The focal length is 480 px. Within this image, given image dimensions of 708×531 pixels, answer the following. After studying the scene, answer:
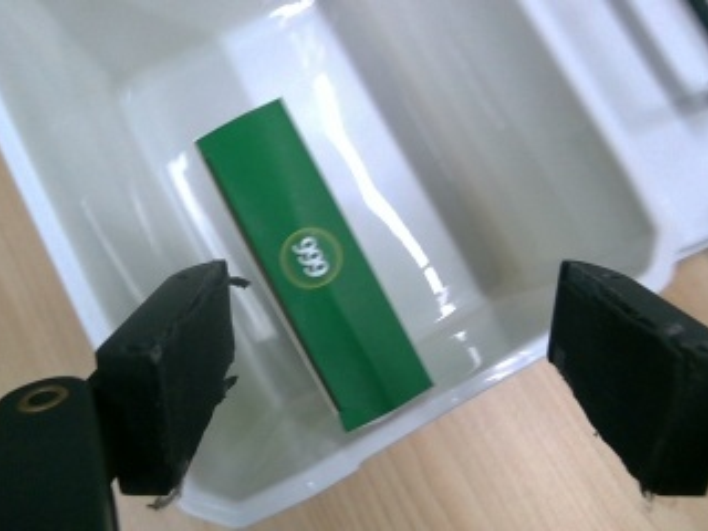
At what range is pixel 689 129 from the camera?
0.259 meters

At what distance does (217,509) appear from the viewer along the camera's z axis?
0.138 meters

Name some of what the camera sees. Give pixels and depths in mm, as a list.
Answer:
- box (315, 266): 130 mm

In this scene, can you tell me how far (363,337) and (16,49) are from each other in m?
0.178

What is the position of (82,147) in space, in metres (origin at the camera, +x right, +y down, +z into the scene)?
(-0.118, -0.051, 0.207)

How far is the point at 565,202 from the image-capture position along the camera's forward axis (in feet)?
0.626

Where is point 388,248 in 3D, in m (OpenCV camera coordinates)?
(0.020, -0.009, 0.275)

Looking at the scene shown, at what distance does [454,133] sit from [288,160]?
0.175m

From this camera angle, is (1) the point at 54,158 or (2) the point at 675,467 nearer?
(2) the point at 675,467

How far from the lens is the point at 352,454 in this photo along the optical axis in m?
0.141

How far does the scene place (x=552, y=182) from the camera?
193 millimetres

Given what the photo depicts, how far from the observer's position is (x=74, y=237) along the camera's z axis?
0.154m

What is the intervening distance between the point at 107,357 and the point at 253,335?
208 millimetres

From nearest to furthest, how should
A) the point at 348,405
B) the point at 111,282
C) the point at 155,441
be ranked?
the point at 155,441, the point at 348,405, the point at 111,282

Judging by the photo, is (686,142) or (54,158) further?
(686,142)

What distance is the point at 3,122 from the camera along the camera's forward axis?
152mm

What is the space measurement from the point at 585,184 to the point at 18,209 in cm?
29.9

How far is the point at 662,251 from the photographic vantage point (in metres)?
0.150
